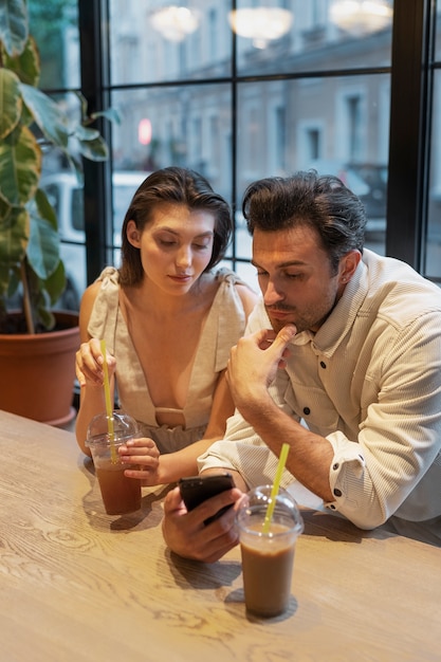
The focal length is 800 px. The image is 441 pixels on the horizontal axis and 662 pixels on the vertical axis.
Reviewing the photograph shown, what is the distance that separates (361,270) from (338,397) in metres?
0.28

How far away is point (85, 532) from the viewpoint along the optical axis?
4.85ft

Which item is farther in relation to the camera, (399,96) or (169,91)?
(169,91)

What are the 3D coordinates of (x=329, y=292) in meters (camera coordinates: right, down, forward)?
(0.23, -0.08, 1.66)

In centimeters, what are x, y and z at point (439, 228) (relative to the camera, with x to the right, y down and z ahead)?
(76, -36, 277)

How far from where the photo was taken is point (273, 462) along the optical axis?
1.65 metres

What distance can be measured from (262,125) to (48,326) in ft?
4.28

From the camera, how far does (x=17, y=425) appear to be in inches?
80.0

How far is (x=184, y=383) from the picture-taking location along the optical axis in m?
2.18

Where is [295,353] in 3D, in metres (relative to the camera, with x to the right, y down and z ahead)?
(0.17, 0.05, 1.80)

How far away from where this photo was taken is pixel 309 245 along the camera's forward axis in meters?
1.61

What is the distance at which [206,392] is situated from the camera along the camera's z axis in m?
2.17

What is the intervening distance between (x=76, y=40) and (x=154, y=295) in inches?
80.8

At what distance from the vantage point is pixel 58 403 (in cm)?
359

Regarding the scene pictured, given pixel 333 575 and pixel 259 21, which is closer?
pixel 333 575

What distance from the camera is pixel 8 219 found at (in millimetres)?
3295

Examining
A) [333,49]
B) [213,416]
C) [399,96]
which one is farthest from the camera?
[333,49]

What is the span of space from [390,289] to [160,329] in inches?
29.2

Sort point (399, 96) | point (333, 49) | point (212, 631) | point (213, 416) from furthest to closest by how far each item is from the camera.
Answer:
point (333, 49), point (399, 96), point (213, 416), point (212, 631)

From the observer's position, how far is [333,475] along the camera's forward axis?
1.47 meters

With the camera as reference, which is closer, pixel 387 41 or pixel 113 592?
pixel 113 592

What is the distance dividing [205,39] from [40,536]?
2.65 m

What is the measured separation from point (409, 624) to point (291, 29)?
9.36 feet
